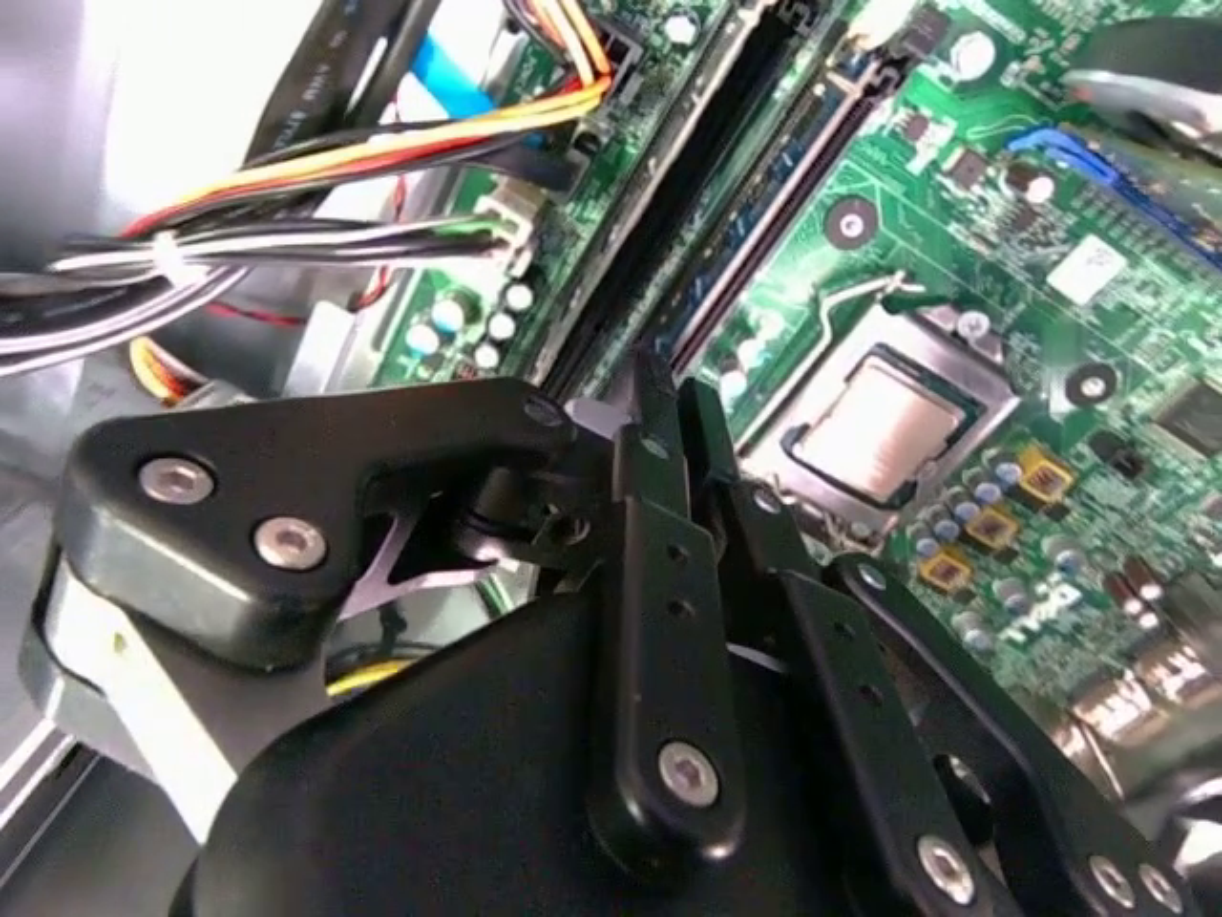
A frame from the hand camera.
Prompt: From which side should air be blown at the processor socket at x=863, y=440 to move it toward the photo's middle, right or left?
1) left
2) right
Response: 2

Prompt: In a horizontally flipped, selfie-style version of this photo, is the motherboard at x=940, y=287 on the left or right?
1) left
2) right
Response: 1

